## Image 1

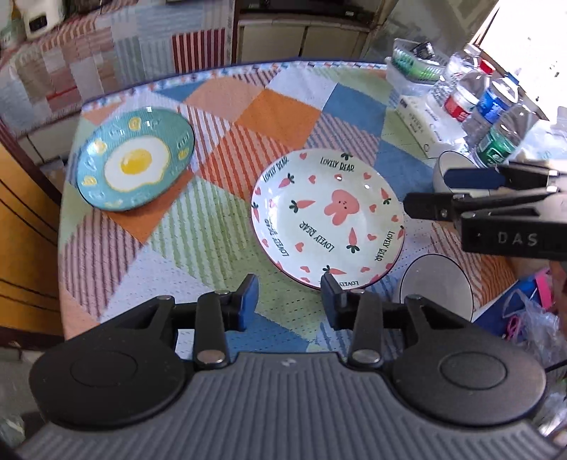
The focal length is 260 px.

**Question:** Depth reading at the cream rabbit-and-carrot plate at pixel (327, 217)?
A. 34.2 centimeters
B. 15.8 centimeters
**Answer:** A

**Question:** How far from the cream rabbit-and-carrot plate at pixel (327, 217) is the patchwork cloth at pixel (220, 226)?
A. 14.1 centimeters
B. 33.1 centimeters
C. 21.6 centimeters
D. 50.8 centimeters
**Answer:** A

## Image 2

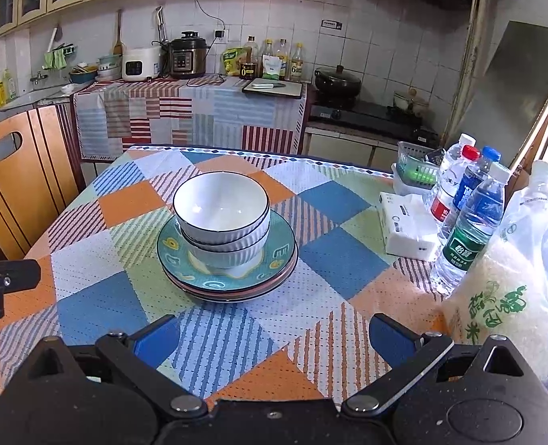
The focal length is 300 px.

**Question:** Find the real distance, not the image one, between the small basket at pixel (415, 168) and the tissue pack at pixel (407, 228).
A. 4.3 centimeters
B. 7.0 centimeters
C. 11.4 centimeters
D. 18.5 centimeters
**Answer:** D

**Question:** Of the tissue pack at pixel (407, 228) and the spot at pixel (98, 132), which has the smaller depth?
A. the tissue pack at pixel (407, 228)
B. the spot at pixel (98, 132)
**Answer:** A

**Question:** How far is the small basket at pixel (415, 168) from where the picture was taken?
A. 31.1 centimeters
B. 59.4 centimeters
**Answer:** B

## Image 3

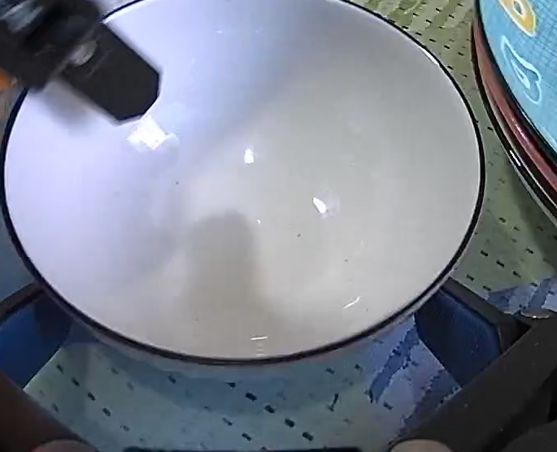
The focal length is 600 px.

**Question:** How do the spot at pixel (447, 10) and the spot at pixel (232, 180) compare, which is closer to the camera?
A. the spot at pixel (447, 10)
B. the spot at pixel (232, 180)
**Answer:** B

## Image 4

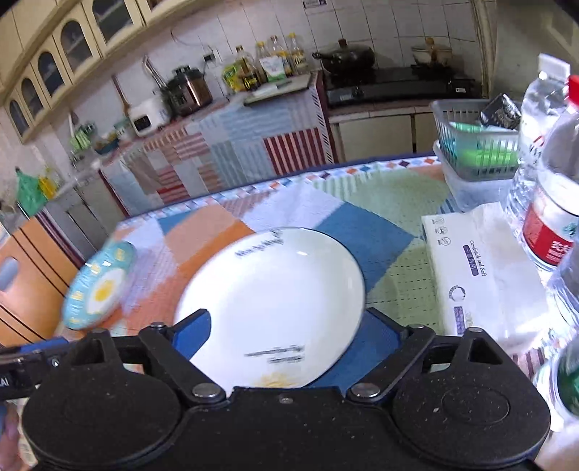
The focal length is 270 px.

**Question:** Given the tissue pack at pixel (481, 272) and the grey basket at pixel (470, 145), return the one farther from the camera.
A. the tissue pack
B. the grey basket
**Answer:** B

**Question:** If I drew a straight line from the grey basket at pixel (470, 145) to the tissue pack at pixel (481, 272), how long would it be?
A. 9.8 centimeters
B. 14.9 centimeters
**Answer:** B

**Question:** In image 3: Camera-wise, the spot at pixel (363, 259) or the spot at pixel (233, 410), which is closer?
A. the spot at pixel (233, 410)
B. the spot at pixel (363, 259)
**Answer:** B

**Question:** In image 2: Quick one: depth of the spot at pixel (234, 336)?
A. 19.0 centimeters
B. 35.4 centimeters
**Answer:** B

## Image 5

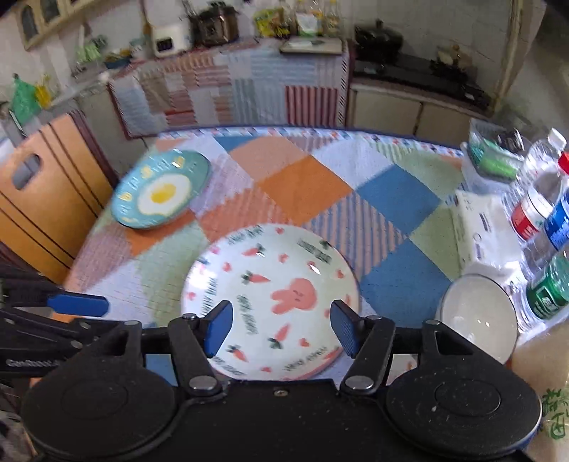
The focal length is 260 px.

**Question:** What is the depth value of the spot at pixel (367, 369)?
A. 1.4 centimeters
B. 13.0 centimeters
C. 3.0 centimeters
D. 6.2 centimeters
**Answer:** D

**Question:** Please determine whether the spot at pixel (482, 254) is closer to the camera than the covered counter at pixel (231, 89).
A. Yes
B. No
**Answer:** A

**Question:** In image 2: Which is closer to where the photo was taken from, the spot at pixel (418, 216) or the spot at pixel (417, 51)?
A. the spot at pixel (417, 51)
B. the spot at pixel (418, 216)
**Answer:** B

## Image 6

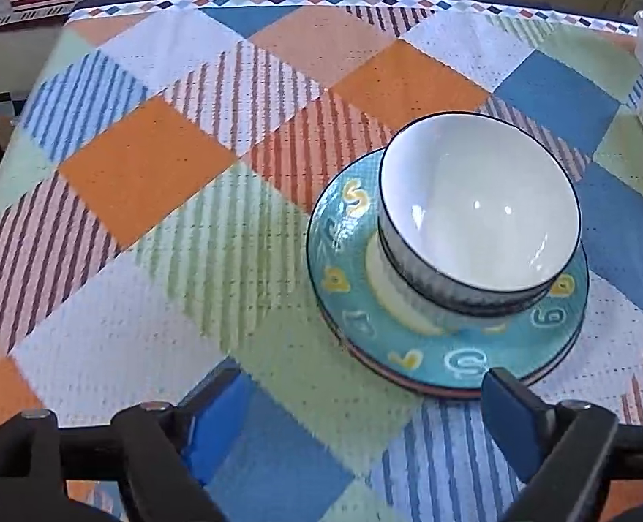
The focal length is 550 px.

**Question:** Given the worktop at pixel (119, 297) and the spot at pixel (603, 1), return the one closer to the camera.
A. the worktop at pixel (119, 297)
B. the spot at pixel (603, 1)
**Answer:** A

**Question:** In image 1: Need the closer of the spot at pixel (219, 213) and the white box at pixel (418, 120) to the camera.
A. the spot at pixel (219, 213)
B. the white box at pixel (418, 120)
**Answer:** A

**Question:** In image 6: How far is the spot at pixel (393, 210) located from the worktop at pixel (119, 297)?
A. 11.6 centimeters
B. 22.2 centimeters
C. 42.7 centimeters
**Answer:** B

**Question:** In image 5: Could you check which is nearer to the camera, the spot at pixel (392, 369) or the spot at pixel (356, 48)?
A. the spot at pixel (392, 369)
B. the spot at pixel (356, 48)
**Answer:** A

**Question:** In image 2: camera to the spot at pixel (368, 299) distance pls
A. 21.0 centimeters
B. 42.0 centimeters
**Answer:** B

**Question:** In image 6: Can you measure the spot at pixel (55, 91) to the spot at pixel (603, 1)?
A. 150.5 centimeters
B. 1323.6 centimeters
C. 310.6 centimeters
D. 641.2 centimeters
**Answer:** A

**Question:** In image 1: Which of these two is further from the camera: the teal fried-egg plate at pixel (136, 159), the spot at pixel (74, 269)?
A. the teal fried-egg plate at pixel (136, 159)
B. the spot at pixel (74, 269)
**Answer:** A

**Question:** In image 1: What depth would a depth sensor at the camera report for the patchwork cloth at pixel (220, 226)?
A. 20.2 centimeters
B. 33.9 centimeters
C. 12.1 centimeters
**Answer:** B

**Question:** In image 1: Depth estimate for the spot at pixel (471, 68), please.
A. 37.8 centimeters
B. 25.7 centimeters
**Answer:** A

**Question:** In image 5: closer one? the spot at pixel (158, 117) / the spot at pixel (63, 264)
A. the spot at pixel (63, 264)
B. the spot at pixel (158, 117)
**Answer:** A

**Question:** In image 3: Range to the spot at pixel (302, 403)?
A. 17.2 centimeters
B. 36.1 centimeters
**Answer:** A

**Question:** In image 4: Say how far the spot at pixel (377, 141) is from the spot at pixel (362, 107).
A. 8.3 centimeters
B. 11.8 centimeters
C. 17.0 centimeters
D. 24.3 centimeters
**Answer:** C

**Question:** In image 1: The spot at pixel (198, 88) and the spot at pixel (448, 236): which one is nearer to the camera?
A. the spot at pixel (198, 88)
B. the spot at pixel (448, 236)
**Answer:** B

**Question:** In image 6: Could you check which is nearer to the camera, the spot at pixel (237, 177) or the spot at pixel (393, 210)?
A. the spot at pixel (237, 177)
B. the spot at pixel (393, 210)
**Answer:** B

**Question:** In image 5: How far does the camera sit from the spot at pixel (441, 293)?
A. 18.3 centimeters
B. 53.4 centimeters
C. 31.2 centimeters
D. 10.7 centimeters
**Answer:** C

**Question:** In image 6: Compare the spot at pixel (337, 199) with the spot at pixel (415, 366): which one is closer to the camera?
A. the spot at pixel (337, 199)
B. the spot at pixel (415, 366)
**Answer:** B

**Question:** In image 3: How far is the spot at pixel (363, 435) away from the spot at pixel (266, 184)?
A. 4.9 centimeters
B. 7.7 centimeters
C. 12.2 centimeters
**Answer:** B

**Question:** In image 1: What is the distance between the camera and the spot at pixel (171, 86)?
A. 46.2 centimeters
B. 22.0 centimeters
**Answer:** A

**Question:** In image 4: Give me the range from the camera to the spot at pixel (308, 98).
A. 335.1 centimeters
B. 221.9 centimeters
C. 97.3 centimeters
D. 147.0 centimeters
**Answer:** C

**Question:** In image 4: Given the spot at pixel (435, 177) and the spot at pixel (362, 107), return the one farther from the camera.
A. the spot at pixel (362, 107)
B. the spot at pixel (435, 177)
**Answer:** A

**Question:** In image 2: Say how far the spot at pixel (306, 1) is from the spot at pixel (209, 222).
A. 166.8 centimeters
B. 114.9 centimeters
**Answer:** A

